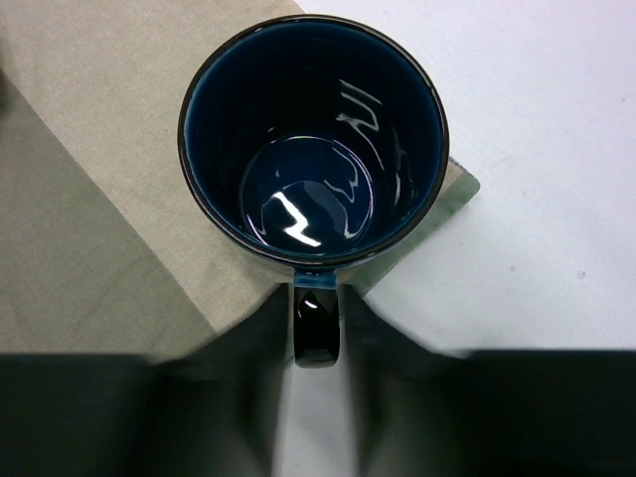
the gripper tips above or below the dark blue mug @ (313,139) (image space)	Below
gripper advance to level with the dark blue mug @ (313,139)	7.4 centimeters
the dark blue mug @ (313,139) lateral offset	Left: 0.1 centimeters
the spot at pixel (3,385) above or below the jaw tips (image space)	Below
